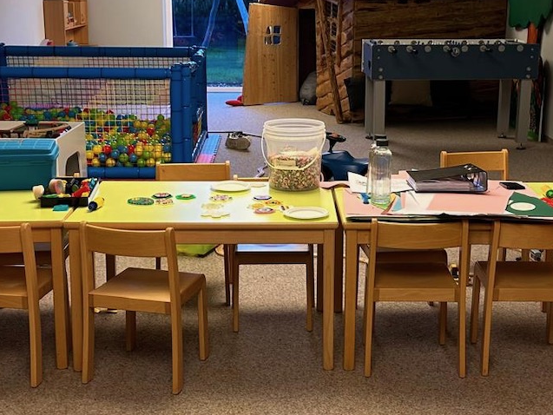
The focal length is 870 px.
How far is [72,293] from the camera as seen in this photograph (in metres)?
3.47

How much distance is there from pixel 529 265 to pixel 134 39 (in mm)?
8908

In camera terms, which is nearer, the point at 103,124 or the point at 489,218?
the point at 489,218

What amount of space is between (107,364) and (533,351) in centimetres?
180

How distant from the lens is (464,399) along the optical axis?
131 inches

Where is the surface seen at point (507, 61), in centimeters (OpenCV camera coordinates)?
(215, -136, 799)

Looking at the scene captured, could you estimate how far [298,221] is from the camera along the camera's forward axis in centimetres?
338

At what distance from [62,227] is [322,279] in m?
1.30

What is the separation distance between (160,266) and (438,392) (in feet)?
6.23

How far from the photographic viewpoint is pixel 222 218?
3.44 meters

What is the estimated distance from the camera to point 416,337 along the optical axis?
153 inches

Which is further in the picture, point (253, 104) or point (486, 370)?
point (253, 104)

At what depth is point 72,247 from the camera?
3.45 metres

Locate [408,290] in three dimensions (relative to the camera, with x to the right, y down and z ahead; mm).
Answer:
(516, 322, 3399)

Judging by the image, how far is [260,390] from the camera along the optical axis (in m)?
3.40

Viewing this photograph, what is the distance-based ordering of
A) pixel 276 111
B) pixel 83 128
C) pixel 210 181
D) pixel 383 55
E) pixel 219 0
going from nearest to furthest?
1. pixel 210 181
2. pixel 83 128
3. pixel 383 55
4. pixel 276 111
5. pixel 219 0

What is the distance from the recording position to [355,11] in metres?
9.05

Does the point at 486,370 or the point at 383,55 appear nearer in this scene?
the point at 486,370

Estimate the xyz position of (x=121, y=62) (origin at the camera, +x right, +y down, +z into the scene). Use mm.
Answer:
(-1586, -1481, 8918)

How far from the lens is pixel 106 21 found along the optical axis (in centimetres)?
1158

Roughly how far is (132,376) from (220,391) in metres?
0.39

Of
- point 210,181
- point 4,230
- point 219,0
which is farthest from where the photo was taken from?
point 219,0

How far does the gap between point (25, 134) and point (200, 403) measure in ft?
10.7
